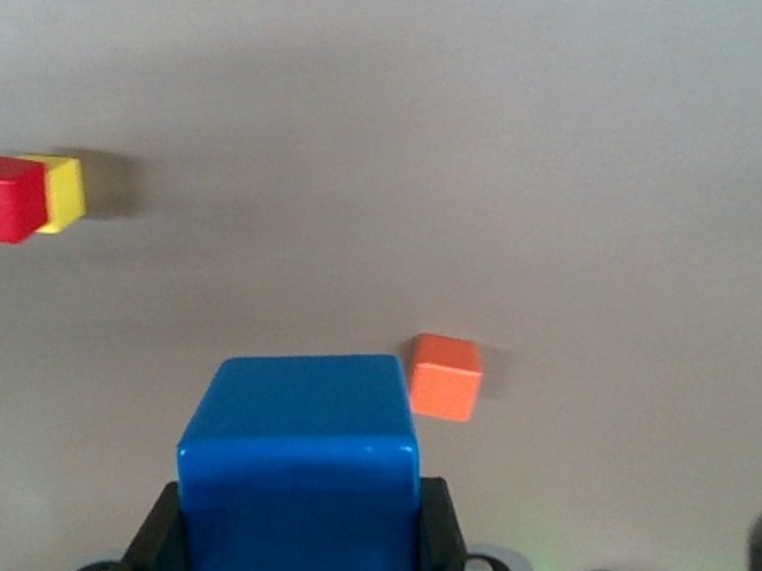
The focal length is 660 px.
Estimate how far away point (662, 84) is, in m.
0.472
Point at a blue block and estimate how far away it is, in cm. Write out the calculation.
Location: (297, 452)
Opposite edges: (182, 504), (419, 498)
Size in the image = √((419 − 182)² + (504 − 498)²) = 237 px
Physical size ≈ 4.8 cm
Distance from the camera = focal length × physical size ÷ size in the image = 660 × 4.8 ÷ 237 = 13.4 cm
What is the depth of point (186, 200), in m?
0.549
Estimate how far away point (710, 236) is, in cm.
51.3
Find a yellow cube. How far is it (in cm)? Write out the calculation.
Location: (65, 201)
Opposite edges: (48, 155), (67, 226)
Size in the image = √((67 − 48)² + (226 − 155)²) = 73 px
Physical size ≈ 5.8 cm
Distance from the camera = focal length × physical size ÷ size in the image = 660 × 5.8 ÷ 73 = 52.4 cm
